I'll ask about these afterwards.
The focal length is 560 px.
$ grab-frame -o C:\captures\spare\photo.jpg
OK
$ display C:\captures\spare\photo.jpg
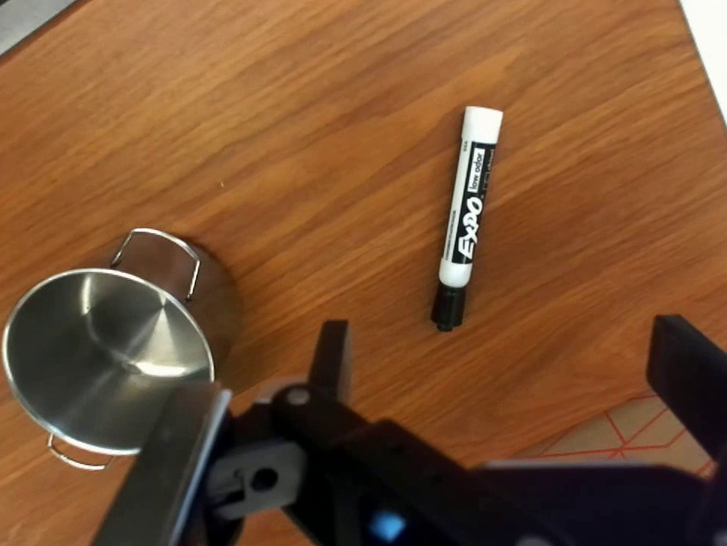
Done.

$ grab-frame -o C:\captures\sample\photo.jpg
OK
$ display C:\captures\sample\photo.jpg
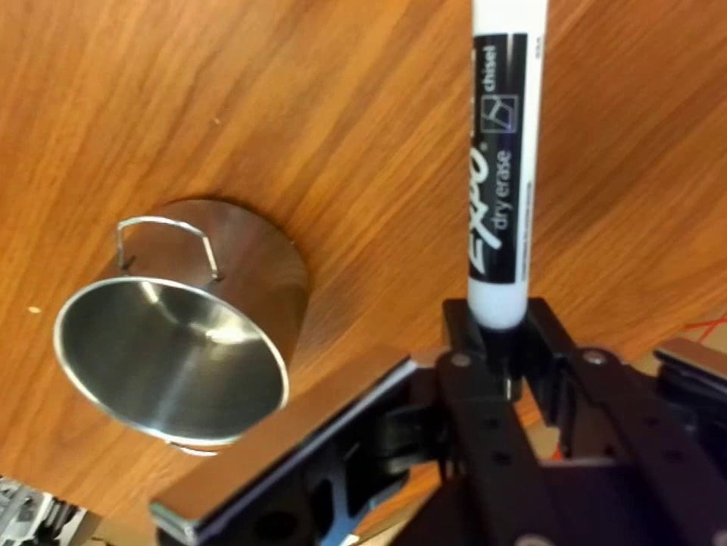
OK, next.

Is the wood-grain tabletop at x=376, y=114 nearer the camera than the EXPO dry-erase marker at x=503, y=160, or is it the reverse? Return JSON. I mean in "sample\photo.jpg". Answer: {"estimate": "EXPO dry-erase marker"}
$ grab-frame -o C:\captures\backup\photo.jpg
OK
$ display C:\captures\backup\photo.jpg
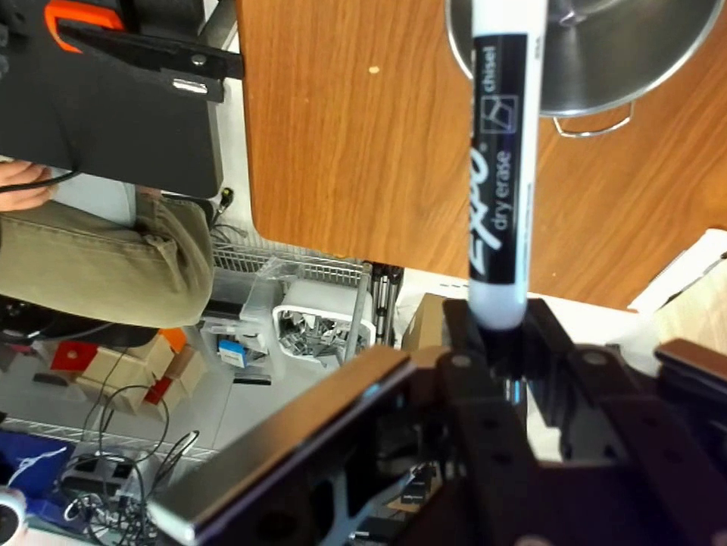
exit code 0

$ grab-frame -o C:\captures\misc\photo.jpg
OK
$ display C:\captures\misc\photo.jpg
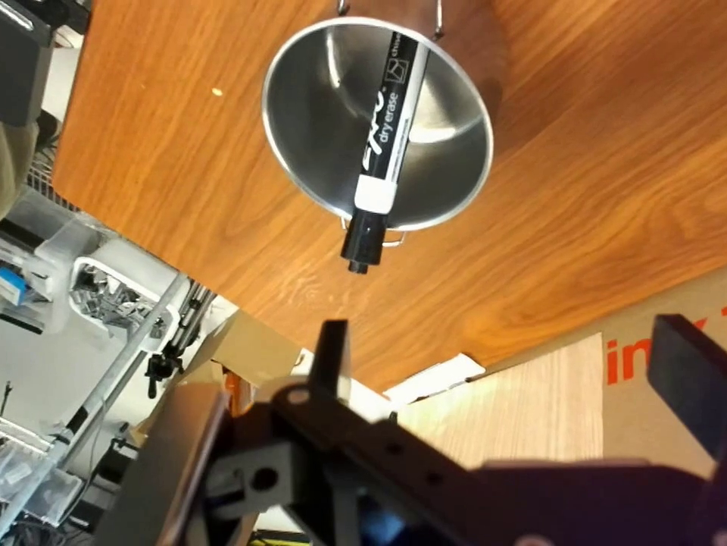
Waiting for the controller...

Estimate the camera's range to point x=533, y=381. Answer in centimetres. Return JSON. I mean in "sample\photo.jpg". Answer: {"estimate_cm": 14.9}
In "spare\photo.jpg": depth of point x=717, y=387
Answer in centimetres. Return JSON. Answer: {"estimate_cm": 11.7}
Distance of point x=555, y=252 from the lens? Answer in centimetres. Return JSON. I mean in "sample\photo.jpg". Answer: {"estimate_cm": 25.4}
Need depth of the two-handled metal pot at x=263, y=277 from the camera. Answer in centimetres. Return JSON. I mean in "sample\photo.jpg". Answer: {"estimate_cm": 23.8}
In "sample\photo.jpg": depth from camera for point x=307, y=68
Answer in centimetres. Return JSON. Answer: {"estimate_cm": 21.9}
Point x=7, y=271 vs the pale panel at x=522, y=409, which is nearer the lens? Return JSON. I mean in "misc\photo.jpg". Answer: {"estimate": "pale panel at x=522, y=409"}
